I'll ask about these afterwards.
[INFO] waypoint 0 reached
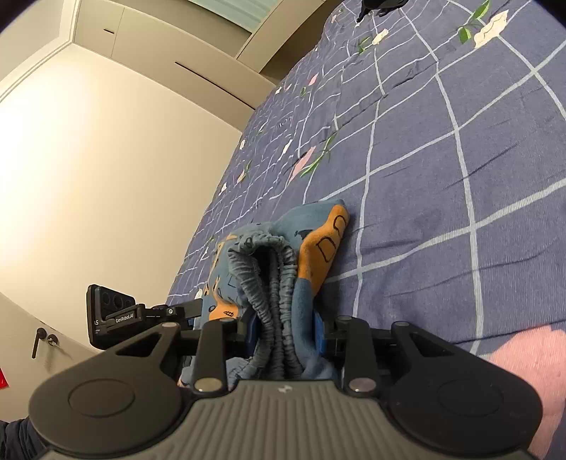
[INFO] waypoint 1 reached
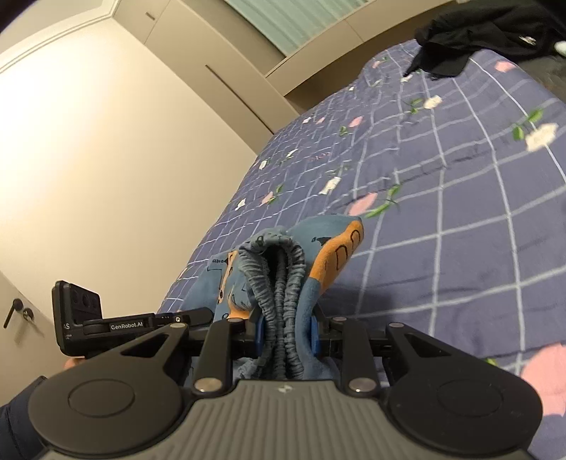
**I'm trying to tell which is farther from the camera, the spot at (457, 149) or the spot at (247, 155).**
spot at (247, 155)

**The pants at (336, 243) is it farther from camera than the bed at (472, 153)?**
no

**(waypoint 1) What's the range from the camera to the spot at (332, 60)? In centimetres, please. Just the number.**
129.3

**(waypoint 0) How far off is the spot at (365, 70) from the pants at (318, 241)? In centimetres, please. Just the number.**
26.4

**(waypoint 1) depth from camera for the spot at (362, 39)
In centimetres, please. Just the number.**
111.9

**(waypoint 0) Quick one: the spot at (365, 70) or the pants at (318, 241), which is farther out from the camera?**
spot at (365, 70)

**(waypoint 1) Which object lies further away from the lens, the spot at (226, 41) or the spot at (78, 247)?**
spot at (226, 41)

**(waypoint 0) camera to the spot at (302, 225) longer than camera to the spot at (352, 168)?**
no

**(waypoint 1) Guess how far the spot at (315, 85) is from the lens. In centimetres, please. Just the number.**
158.8

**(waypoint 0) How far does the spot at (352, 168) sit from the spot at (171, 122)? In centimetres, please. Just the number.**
188.9

